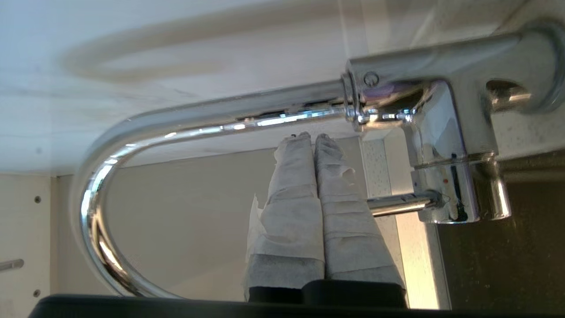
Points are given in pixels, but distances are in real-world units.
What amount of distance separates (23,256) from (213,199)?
1.332ft

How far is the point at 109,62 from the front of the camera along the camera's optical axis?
0.231 meters

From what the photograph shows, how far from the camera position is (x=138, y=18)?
18.6cm

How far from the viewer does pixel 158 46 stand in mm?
221

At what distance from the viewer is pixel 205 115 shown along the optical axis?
0.173 m

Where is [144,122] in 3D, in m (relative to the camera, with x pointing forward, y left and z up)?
(0.179, 0.088, 0.024)

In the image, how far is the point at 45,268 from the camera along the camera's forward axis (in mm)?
626

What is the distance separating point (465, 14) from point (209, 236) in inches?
22.17

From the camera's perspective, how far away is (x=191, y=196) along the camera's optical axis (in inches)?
24.56

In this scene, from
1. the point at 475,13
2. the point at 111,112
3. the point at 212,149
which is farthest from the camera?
the point at 212,149

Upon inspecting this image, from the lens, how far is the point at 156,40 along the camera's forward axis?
0.213m

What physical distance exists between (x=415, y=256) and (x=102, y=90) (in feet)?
1.550

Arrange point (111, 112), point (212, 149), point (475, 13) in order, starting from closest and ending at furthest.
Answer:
point (475, 13) → point (111, 112) → point (212, 149)

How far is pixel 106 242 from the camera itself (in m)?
0.224

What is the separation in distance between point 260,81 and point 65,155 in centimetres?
40.6

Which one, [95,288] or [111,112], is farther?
[95,288]

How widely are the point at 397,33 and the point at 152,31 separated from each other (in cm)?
20.7

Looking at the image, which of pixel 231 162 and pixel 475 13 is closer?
pixel 475 13

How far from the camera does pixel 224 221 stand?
1.987 feet

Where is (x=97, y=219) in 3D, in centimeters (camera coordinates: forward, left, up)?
(21.8, 14.3, -4.6)

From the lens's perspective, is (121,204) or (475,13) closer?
(475,13)

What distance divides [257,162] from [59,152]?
0.349m

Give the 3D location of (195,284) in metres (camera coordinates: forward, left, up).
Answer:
(0.598, 0.185, -0.262)
